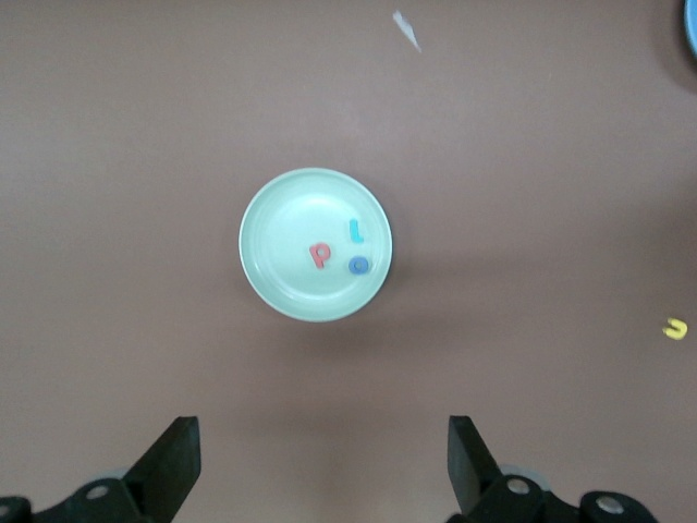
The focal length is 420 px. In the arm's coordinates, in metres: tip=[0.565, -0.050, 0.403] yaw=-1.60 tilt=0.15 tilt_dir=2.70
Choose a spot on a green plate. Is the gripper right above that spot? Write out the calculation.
Green plate: at (285, 228)
Going straight down, the gripper lands at: (361, 245)
Offset right in the image ≈ -0.100 m
Offset up in the image ≈ 0.024 m
Image right, in the arm's axes = (cos(yaw), sin(yaw)) = (cos(-1.60), sin(-1.60)) = (-0.029, -1.000)
Image up, in the arm's axes = (-sin(yaw), cos(yaw)) = (1.000, -0.029)
Move = offset right × image right + offset up × image up = -0.100 × (-0.029, -1.000) + 0.024 × (1.000, -0.029) = (0.027, 0.099) m
Target = tip + move = (0.565, -0.050) + (0.027, 0.099) = (0.592, 0.049) m
Length of the move = √(0.027² + 0.099²) = 0.103 m
Lined up (within 0.02 m)? 0.103 ≥ 0.02, so no
